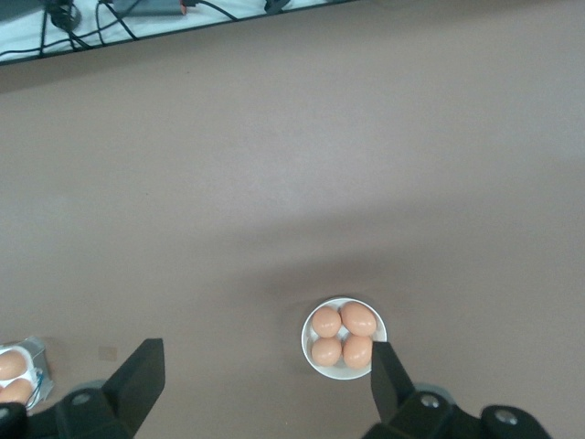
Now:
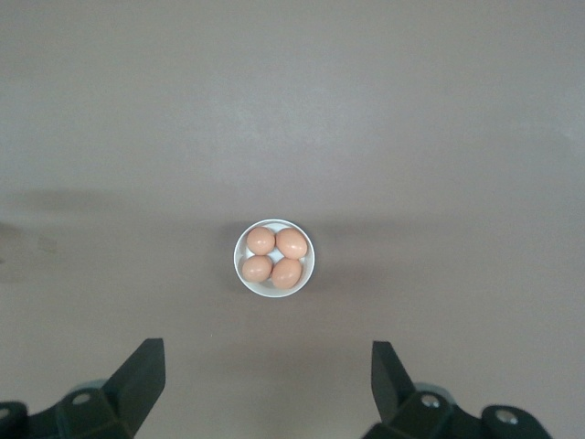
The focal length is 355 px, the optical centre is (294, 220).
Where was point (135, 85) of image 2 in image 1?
[176, 182]
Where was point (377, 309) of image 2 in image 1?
[459, 373]
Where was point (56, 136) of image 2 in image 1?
[104, 244]
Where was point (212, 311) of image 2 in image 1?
[283, 399]
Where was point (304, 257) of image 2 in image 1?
[375, 332]
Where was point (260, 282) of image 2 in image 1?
[332, 365]
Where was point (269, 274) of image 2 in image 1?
[340, 356]
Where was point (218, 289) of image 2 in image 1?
[286, 375]
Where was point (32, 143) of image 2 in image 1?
[82, 254]
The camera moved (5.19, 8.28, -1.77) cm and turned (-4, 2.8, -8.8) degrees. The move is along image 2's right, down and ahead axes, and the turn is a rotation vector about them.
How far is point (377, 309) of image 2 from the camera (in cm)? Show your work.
Match in image 1: (459, 373)
Lens distortion: small
With the camera's turn undone = (459, 373) rotated by (4, -2.8, 8.8) degrees = (412, 363)
Shift in y = 363 - 309 = 54 px
Pixels from centre = 363 - 220 = 143 px
Depth = (focal length * move down - pixels from centre * move ahead) / shift = (355 * 8.28 - 143 * (-1.77)) / 54 = (2939.4 - (-253.11)) / 54 = 3192.51 / 54 = 59.1 cm
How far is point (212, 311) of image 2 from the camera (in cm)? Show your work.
Match in image 1: (283, 399)
Lens distortion: small
With the camera's turn undone = (283, 399) rotated by (4, -2.8, 8.8) degrees = (242, 365)
Shift in y = 365 - 311 = 54 px
Pixels from centre = 365 - 220 = 145 px
Depth = (focal length * move down - pixels from centre * move ahead) / shift = (355 * 8.28 - 145 * (-1.77)) / 54 = (2939.4 - (-256.65)) / 54 = 3196.05 / 54 = 59.2 cm
